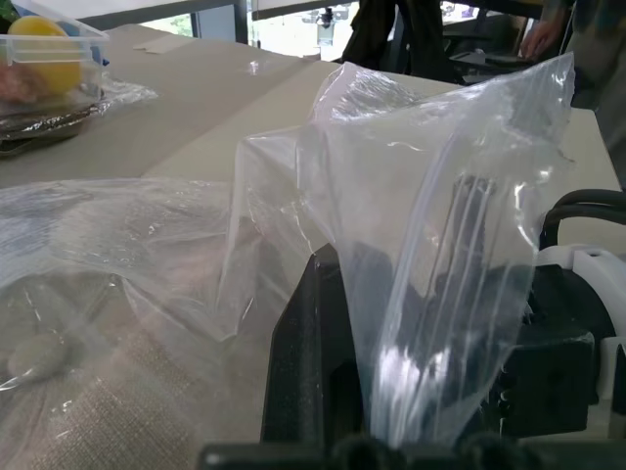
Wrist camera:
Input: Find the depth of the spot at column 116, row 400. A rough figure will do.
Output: Approx. 131 mm
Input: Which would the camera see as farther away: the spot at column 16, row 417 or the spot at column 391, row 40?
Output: The spot at column 391, row 40
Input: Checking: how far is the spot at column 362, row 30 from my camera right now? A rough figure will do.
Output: Approx. 1022 mm
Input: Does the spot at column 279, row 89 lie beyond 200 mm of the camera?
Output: Yep
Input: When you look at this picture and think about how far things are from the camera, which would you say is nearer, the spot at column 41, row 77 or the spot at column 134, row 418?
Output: The spot at column 134, row 418
